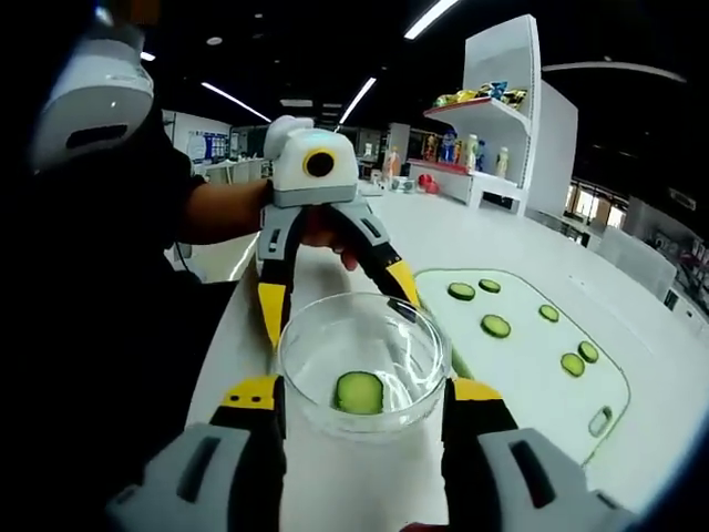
Point (288, 91): less than 980 cm from camera?
yes
I need to know: is point (403, 150) nearer the camera than point (404, 295) is?
no
is point (517, 169) more distant from the lens than point (542, 266)
yes
